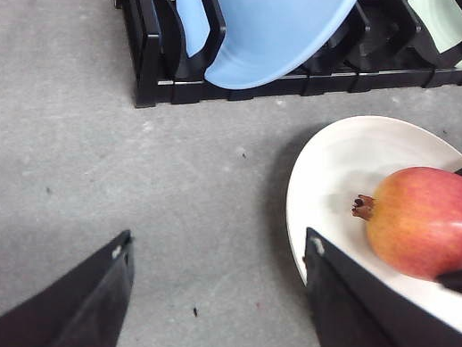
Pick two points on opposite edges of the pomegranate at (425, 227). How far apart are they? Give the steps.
Actual size ≈ 7.2 cm
Edges: (409, 168), (439, 274)
Size in pixels = √((439 - 409)² + (274 - 168)²) = 110 px
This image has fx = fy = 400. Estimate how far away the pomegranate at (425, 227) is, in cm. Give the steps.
Distance from the camera = focal length × actual size / size in pixels = 400 × 7.2 / 110 = 26.2 cm
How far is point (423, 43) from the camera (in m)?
0.425
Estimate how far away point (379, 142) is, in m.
0.358
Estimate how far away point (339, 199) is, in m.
0.327
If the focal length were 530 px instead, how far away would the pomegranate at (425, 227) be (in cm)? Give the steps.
Distance from the camera = focal length × actual size / size in pixels = 530 × 7.2 / 110 = 34.7 cm
